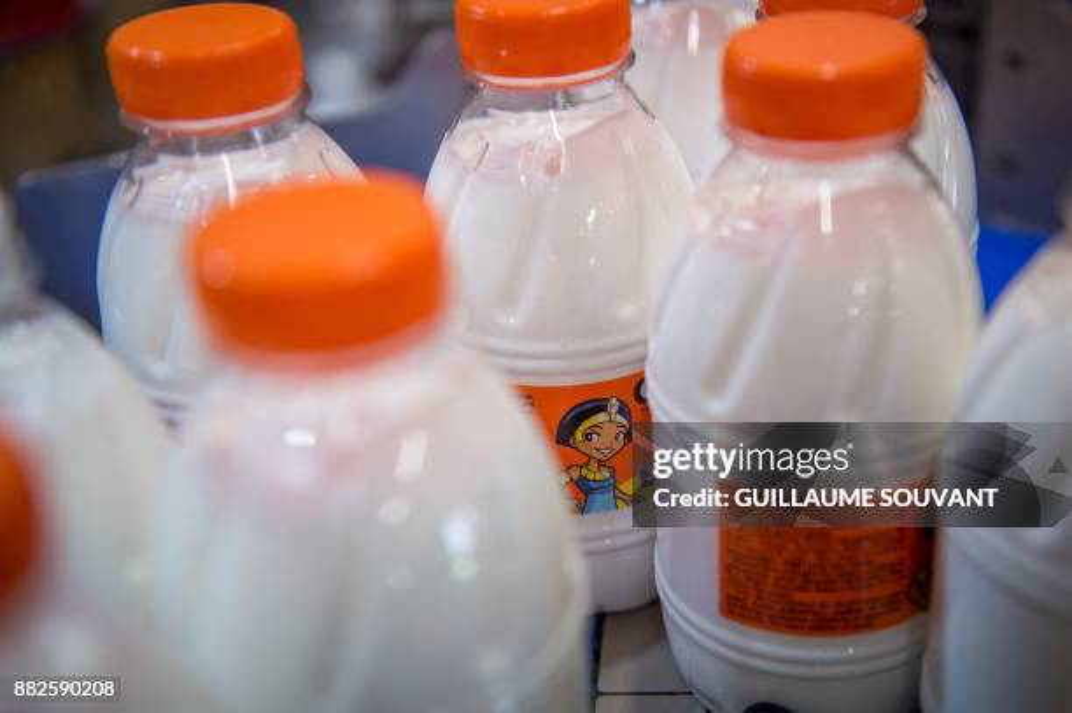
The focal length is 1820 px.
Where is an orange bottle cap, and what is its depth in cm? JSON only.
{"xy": [319, 265], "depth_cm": 29.2}
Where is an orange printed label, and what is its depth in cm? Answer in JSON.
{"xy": [824, 578], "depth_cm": 35.0}
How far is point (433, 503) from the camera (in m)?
0.301
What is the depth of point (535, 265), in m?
0.386
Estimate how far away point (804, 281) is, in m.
0.338
